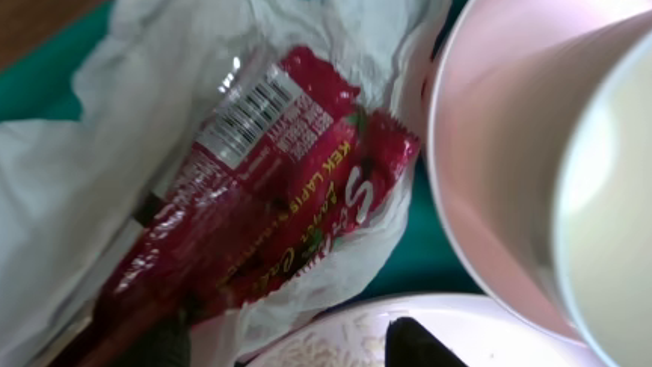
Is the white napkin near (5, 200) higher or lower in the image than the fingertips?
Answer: Higher.
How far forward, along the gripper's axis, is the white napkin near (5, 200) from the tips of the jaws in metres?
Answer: 0.059 m.
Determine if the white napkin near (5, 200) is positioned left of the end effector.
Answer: Yes.
